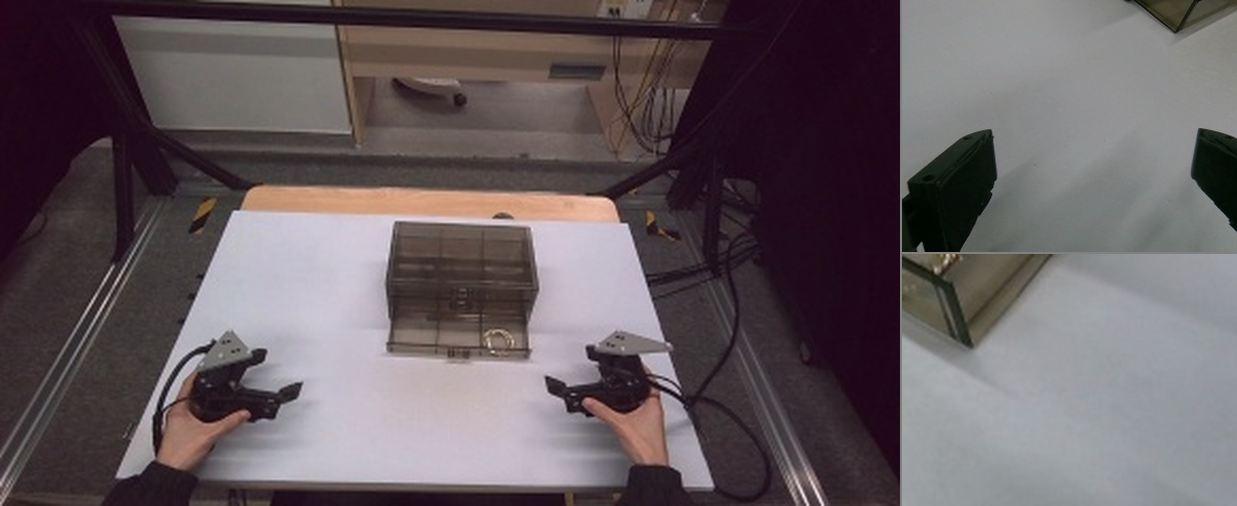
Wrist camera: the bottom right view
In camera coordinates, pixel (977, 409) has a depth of 14.2 cm.
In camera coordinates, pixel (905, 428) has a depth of 13.8 cm.
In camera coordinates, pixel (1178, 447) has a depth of 13.6 cm.
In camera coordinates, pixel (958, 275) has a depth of 13.7 cm.
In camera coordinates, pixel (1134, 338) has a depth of 15.6 cm.
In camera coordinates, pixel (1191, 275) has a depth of 17.0 cm.
